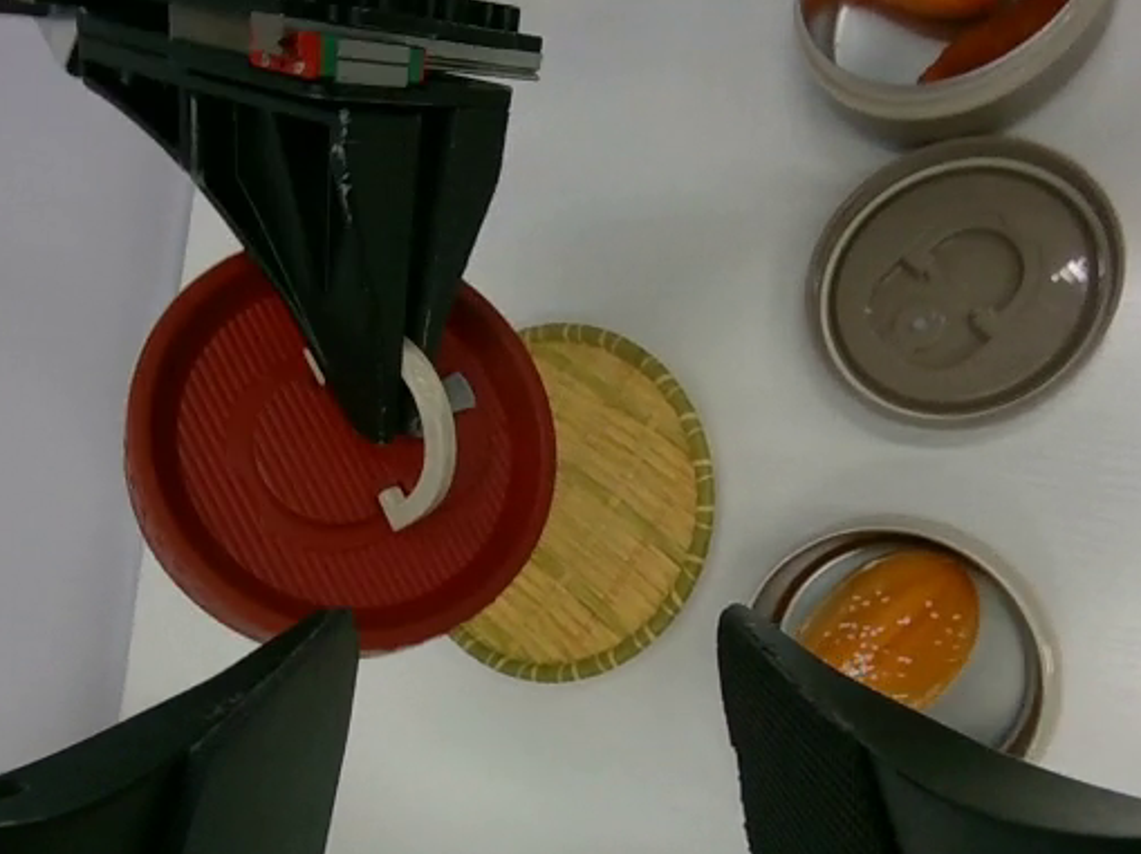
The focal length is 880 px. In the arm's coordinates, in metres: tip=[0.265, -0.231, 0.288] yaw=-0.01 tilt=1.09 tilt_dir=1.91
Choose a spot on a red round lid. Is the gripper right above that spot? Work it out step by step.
Red round lid: at (256, 487)
Where the gripper would land: (855, 618)
Gap right in the image ~ -0.096 m
Gap up in the image ~ 0.035 m
Image right, in the arm's axes = (cos(yaw), sin(yaw)) = (cos(-0.01), sin(-0.01)) = (1.000, -0.010)
Image up, in the arm's axes = (-sin(yaw), cos(yaw)) = (0.010, 1.000)
Move = gap right * image right + gap up * image up = -0.096 * (1.000, -0.010) + 0.035 * (0.010, 1.000) = (-0.096, 0.036) m
Goal = tip + move = (0.265, -0.231) + (-0.096, 0.036) = (0.169, -0.195) m
Length of the move = sqrt((-0.096)**2 + 0.036**2) = 0.103 m
Lined up (within 0.02 m)? 0.103 >= 0.02, so no
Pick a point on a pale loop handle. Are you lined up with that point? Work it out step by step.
Pale loop handle: at (402, 505)
Where the gripper would land: (855, 618)
Gap right in the image ~ -0.068 m
Gap up in the image ~ 0.030 m
Image right, in the arm's axes = (cos(yaw), sin(yaw)) = (cos(-0.01), sin(-0.01)) = (1.000, -0.010)
Image up, in the arm's axes = (-sin(yaw), cos(yaw)) = (0.010, 1.000)
Move = gap right * image right + gap up * image up = -0.068 * (1.000, -0.010) + 0.030 * (0.010, 1.000) = (-0.068, 0.031) m
Goal = tip + move = (0.265, -0.231) + (-0.068, 0.031) = (0.197, -0.200) m
Length of the move = sqrt((-0.068)**2 + 0.031**2) = 0.075 m
Lined up (within 0.02 m)? 0.075 >= 0.02, so no
